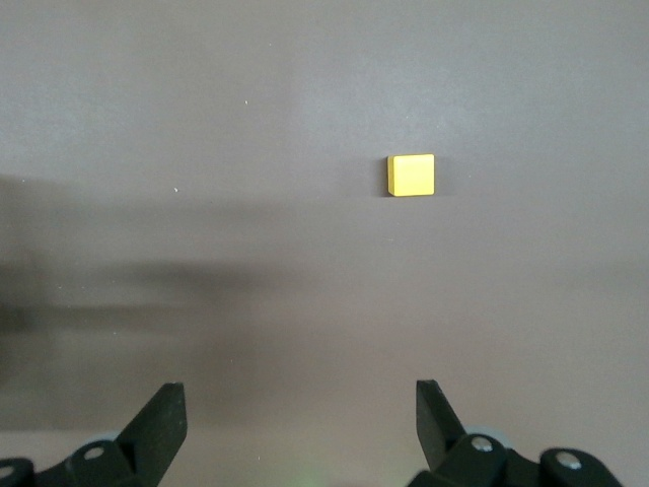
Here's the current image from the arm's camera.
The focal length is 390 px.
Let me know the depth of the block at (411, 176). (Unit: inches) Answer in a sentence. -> Looking through the camera, the block at (411, 176) is about 18.9 inches away.
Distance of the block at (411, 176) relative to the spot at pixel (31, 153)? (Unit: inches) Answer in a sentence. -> A string stretched from the spot at pixel (31, 153) to the block at (411, 176) would measure 19.9 inches.
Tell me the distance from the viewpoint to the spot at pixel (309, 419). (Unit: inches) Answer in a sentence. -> The z-distance from the camera to the spot at pixel (309, 419) is 24.2 inches.
